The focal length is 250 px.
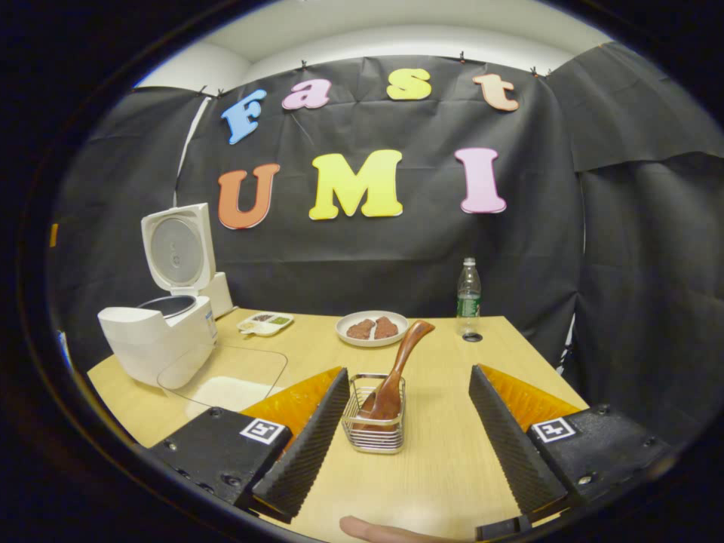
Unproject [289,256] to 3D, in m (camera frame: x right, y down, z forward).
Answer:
(-0.281, -0.064, 0.903)

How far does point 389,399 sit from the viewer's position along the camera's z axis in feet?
0.810

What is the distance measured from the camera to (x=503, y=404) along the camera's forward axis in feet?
0.262

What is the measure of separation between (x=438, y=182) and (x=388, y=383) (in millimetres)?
763

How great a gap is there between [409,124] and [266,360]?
1.000 metres

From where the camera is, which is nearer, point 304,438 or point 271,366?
point 304,438

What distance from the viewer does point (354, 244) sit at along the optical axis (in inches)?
34.01

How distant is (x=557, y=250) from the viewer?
0.678 metres

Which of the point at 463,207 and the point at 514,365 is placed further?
the point at 463,207

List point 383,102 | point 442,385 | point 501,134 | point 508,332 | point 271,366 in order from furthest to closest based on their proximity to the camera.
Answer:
1. point 383,102
2. point 501,134
3. point 508,332
4. point 271,366
5. point 442,385

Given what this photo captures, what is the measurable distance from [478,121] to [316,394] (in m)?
1.046

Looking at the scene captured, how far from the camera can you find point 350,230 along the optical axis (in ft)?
2.832

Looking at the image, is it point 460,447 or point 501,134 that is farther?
point 501,134

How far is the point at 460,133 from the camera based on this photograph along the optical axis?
716mm

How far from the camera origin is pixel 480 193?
2.381 feet

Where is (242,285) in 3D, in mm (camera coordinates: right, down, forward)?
(-516, 62, 934)

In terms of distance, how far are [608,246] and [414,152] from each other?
0.816m

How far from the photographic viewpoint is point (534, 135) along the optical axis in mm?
617

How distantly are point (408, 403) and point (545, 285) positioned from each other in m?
0.753

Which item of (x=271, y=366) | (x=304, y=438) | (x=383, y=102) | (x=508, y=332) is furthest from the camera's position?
(x=383, y=102)

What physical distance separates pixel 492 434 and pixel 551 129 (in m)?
1.151

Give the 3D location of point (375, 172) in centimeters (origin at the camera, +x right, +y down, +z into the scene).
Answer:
(3.5, -41.5, 82.2)

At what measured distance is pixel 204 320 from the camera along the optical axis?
45.5cm
